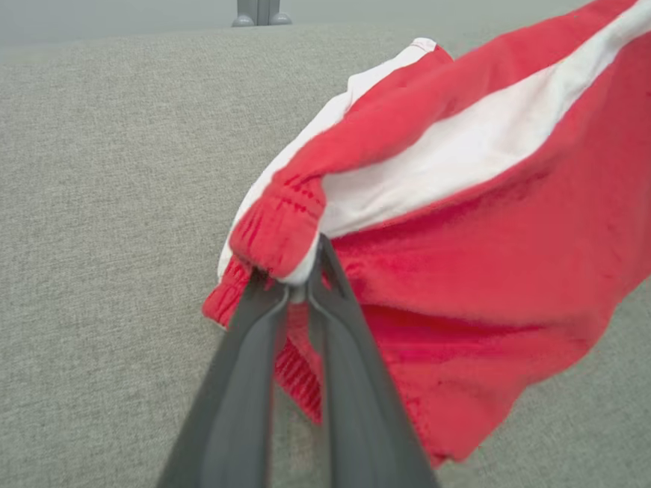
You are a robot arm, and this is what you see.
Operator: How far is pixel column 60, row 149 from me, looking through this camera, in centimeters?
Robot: 20.3 cm
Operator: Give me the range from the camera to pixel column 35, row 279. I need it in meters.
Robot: 0.160 m
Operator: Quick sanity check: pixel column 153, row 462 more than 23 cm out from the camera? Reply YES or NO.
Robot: NO
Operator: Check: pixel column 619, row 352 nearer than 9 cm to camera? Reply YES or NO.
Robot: NO
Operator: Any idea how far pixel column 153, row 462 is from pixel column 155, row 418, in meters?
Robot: 0.016 m
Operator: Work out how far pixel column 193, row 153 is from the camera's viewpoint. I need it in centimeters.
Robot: 21.7 cm
